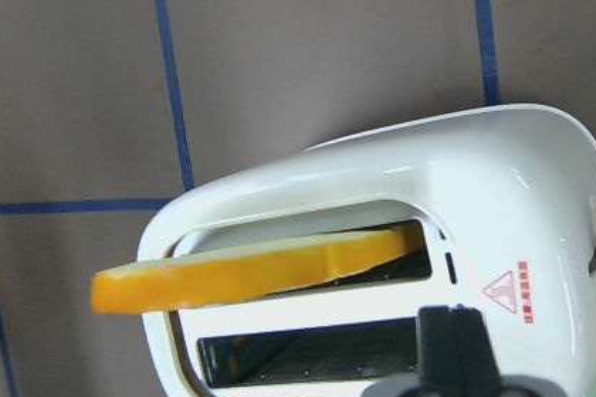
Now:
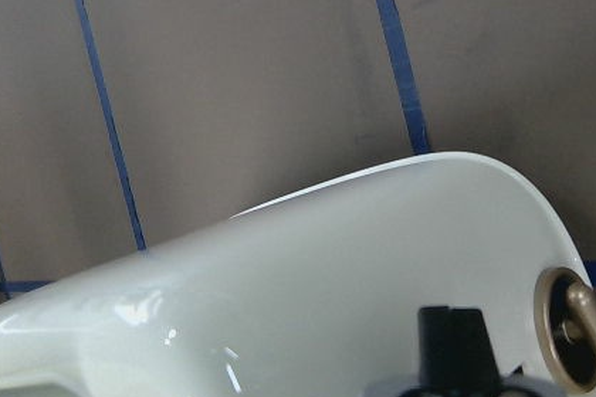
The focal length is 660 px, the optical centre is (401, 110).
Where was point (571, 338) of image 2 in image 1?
out of view
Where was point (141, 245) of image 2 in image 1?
[184, 168]
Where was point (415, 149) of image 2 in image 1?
[488, 103]
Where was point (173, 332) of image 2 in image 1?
[477, 186]
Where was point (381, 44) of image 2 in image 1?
[472, 27]
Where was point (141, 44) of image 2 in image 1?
out of view
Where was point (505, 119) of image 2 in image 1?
[562, 87]
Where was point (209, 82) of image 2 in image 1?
[298, 37]
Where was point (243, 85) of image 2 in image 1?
[335, 43]
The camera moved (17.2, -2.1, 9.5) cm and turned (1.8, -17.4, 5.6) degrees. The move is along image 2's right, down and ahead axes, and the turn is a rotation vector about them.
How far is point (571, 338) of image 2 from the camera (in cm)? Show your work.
Match in image 1: out of view, so can't triangulate
Estimated depth ~ 21.3 cm
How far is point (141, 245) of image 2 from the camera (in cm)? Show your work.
Match in image 1: (184, 168)
Lens distortion: small
Without the rotation = (184, 168) rotated by (-1.8, 17.4, -5.6) degrees = (398, 196)
Disparity in x = 398 - 141 = 257 px
Pixels from centre = 398 - 401 = -3 px
Depth = (focal length * move right - pixels from centre * move ahead) / disparity = (660 * 17.2 - (-3) * 9.5) / 257 = (11352 - (-28.5)) / 257 = 11380.5 / 257 = 44.3 cm
